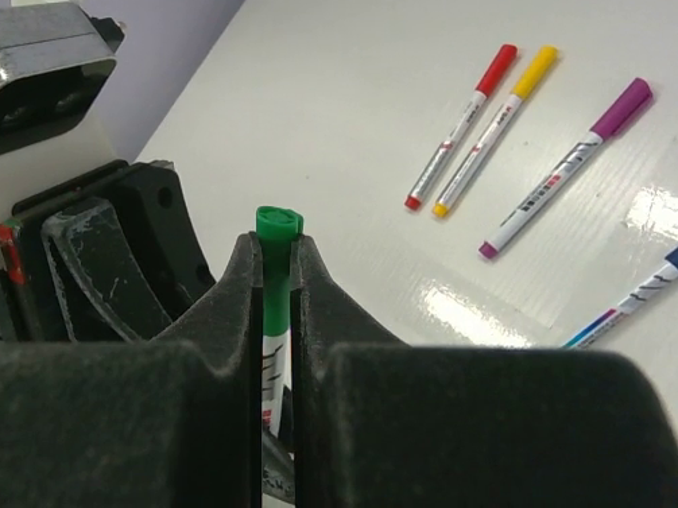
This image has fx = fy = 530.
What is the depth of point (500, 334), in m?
0.313
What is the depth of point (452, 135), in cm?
38.6
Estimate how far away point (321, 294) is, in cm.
9.9
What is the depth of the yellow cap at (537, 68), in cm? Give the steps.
Physical span ~ 4.1 cm
Edge pixels: (519, 96), (552, 47)
Span in the image = sqrt((552 - 519)**2 + (96 - 47)**2) = 59 px
Distance from the camera = focal length * physical span / span in the image = 530 * 4.1 / 59 = 36.8 cm
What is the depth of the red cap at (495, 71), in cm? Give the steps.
Physical span ~ 3.9 cm
Edge pixels: (483, 92), (511, 46)
Span in the image = sqrt((511 - 483)**2 + (92 - 46)**2) = 54 px
Distance from the camera = focal length * physical span / span in the image = 530 * 3.9 / 54 = 38.3 cm
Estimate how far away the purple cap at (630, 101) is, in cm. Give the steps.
Physical span ~ 3.9 cm
Edge pixels: (598, 133), (648, 84)
Span in the image = sqrt((648 - 598)**2 + (133 - 84)**2) = 70 px
Distance from the camera = focal length * physical span / span in the image = 530 * 3.9 / 70 = 29.5 cm
